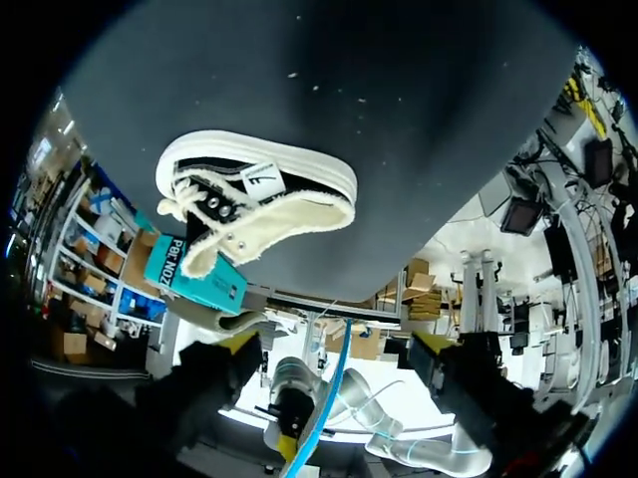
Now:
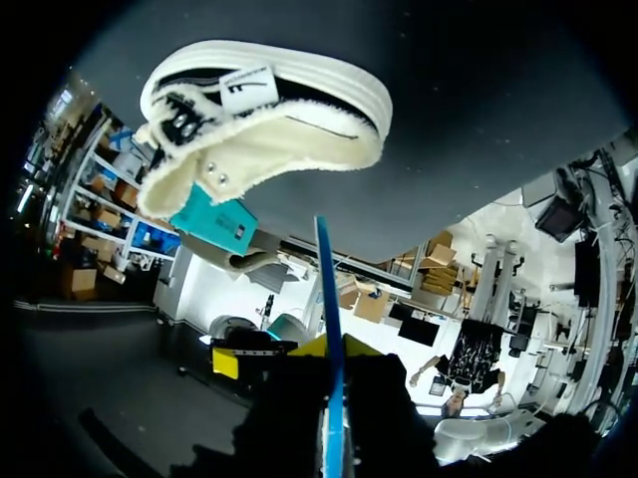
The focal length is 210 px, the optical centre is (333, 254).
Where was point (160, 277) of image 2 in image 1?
[150, 344]
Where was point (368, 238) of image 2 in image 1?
[351, 279]
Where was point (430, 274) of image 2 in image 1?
[414, 303]
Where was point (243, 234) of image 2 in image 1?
[236, 294]
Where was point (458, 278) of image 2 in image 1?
[443, 300]
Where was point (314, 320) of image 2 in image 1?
[312, 369]
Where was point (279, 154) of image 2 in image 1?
[283, 224]
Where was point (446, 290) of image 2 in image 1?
[434, 314]
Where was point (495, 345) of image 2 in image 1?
[494, 349]
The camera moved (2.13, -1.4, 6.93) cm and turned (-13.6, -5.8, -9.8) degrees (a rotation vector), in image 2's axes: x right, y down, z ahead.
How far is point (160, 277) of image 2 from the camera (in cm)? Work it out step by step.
In image 1: (150, 344)
Lens distortion: too large to triangulate
Estimated depth: about 312.5 cm
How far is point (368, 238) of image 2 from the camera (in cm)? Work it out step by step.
In image 1: (351, 279)
Lens distortion: small
Corrected for the turn = (351, 279) rotated by (13.6, 5.8, 9.8) degrees = (372, 234)
Disparity in x = 372 - 368 = 4 px, too small to triangulate
Estimated depth: about 48.1 cm
